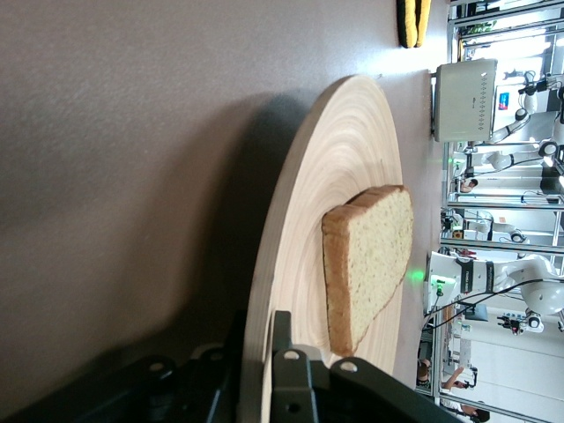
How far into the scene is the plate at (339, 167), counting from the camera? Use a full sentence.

The plate at (339, 167) is at a depth of 240 mm.

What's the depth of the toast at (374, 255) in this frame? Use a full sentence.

From the lens, the toast at (374, 255) is about 276 mm away.

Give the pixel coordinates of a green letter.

There isn't a green letter in this view.

